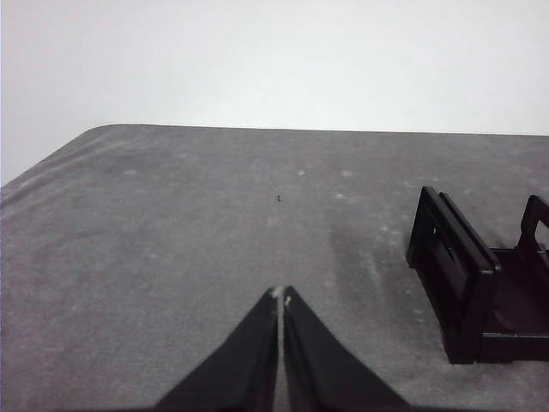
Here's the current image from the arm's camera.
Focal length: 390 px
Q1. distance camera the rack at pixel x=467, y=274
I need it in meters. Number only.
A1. 0.250

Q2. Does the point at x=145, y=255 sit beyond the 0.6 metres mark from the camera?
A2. No

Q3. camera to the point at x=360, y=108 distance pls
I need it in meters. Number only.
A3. 0.712

